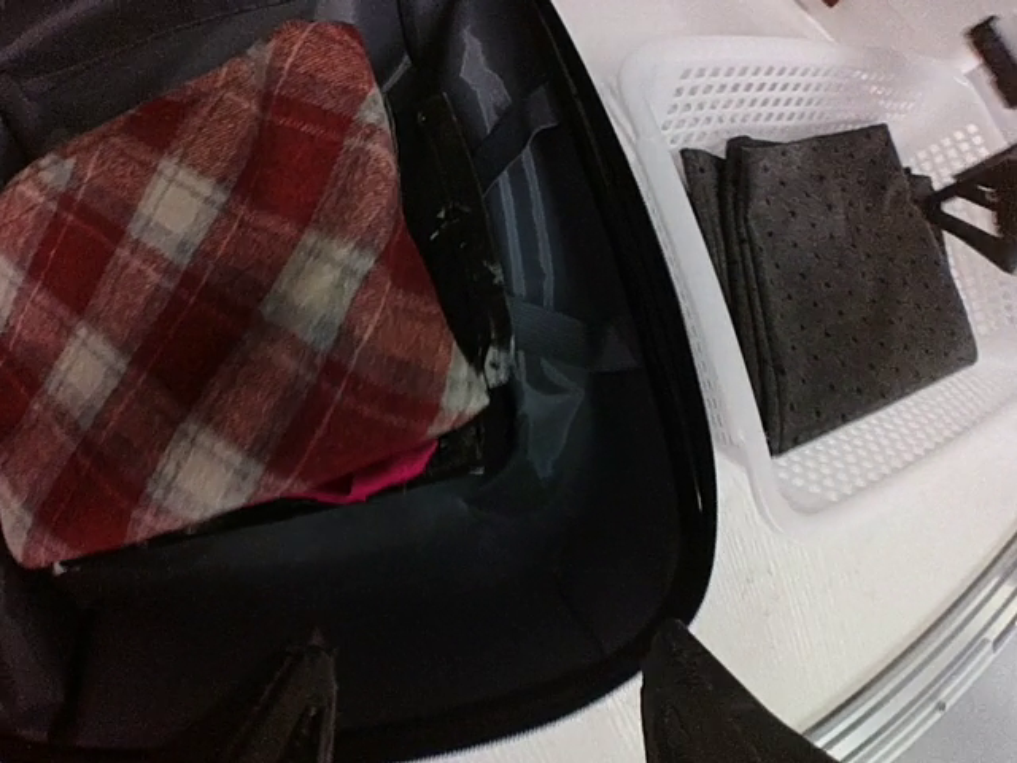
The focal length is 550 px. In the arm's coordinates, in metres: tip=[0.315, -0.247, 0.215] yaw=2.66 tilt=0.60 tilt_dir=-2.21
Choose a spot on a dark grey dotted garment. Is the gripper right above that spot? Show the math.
Dark grey dotted garment: at (846, 305)
Going straight down, the gripper lands at: (452, 524)
Error right in the picture ≈ 0.260 m
Error up in the picture ≈ 0.130 m
Picture right, in the arm's axes = (cos(yaw), sin(yaw)) = (cos(2.66), sin(2.66)) = (-0.886, 0.463)
Picture up, in the arm's axes = (-sin(yaw), cos(yaw)) = (-0.463, -0.886)
Move = error right · picture right + error up · picture up = 0.260 · (-0.886, 0.463) + 0.130 · (-0.463, -0.886) = (-0.291, 0.005) m
Goal = tip + move = (0.315, -0.247) + (-0.291, 0.005) = (0.024, -0.242) m
Distance to move = √((-0.291)² + 0.005²) = 0.291 m
Lined up (within 0.02 m)? 0.291 ≥ 0.02, so no
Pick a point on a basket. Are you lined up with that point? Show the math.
Basket: at (693, 91)
Going straight down, the gripper lands at: (452, 524)
Error right in the picture ≈ 0.127 m
Error up in the picture ≈ 0.234 m
Picture right, in the arm's axes = (cos(yaw), sin(yaw)) = (cos(2.66), sin(2.66)) = (-0.886, 0.463)
Picture up, in the arm's axes = (-sin(yaw), cos(yaw)) = (-0.463, -0.886)
Move = error right · picture right + error up · picture up = 0.127 · (-0.886, 0.463) + 0.234 · (-0.463, -0.886) = (-0.221, -0.149) m
Goal = tip + move = (0.315, -0.247) + (-0.221, -0.149) = (0.094, -0.396) m
Distance to move = √((-0.221)² + (-0.149)²) = 0.267 m
Lined up (within 0.02 m)? 0.267 ≥ 0.02, so no
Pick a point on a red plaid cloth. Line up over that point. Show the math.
Red plaid cloth: at (228, 340)
Going straight down, the gripper lands at: (452, 524)
Error right in the picture ≈ -0.099 m
Error up in the picture ≈ 0.082 m
Picture right, in the arm's axes = (cos(yaw), sin(yaw)) = (cos(2.66), sin(2.66)) = (-0.886, 0.463)
Picture up, in the arm's axes = (-sin(yaw), cos(yaw)) = (-0.463, -0.886)
Move = error right · picture right + error up · picture up = -0.099 · (-0.886, 0.463) + 0.082 · (-0.463, -0.886) = (0.050, -0.118) m
Goal = tip + move = (0.315, -0.247) + (0.050, -0.118) = (0.365, -0.365) m
Distance to move = √(0.050² + (-0.118)²) = 0.128 m
Lined up to begin with (within 0.02 m)? 0.128 ≥ 0.02, so no
